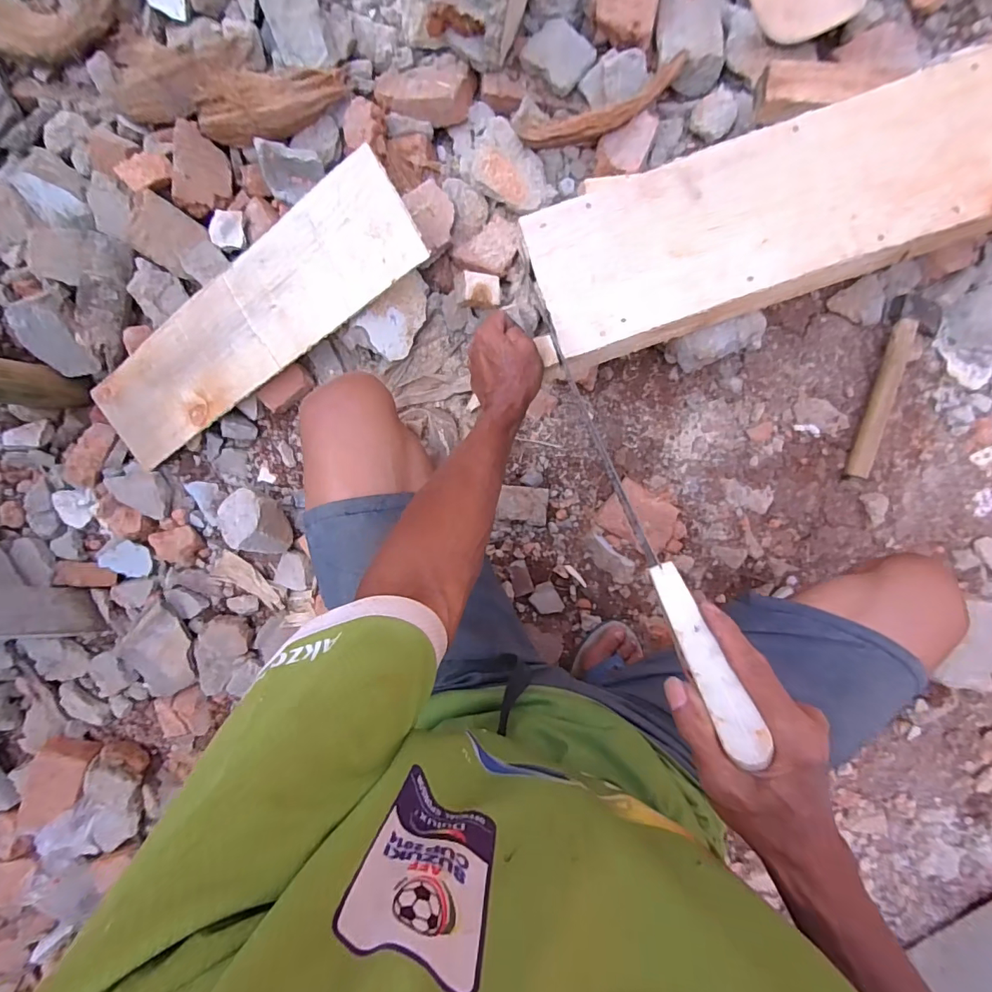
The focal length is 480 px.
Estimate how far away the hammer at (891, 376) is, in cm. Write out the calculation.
Opposite edges: (922, 296), (865, 480)
True size across the view ≈ 26.6 cm
Apparent size = √((922 - 865)² + (480 - 296)²) = 193 px
Depth = focal length · true size / apparent size = 480 · 26.6 / 193 = 66.2 cm
